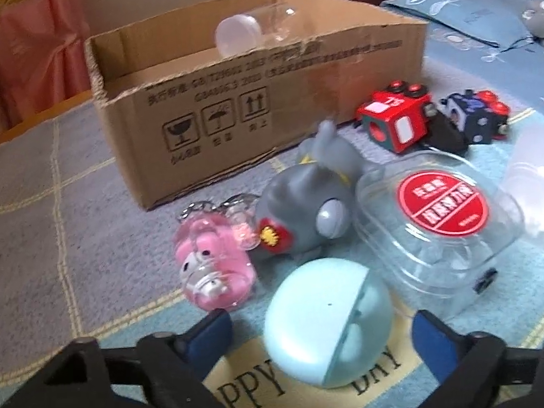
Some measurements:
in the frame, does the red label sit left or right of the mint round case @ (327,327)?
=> right
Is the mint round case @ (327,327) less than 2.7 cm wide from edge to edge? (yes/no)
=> no
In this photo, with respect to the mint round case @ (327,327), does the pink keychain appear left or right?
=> left
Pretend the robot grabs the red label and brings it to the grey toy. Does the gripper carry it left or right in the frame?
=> left
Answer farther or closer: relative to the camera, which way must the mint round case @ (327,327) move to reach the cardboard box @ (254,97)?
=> farther
